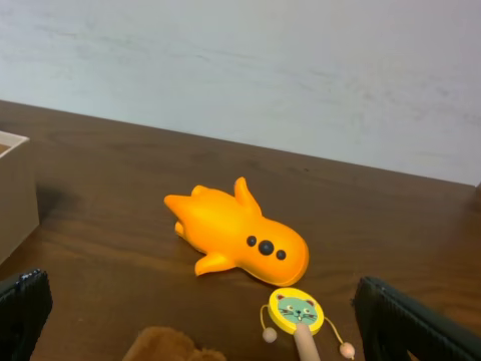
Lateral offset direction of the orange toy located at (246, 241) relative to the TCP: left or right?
right
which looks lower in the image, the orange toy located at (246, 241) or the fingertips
the fingertips
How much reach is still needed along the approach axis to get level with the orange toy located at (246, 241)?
0.180 metres
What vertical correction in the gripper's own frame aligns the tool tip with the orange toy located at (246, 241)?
down: 0.107 metres
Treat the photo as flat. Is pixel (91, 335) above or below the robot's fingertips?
below
